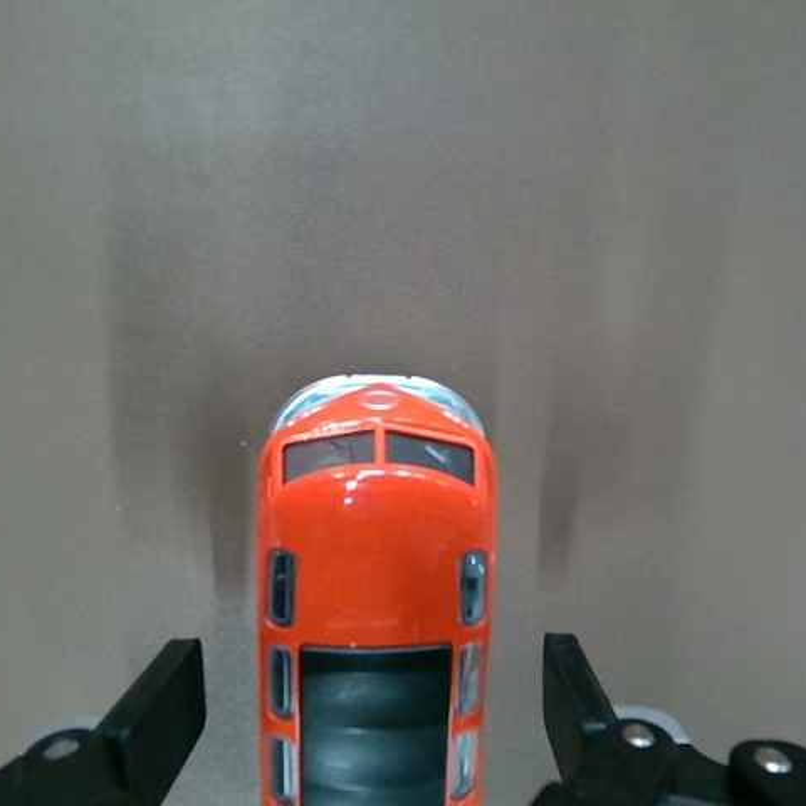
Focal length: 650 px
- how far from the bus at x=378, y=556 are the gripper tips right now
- 6.4 centimetres
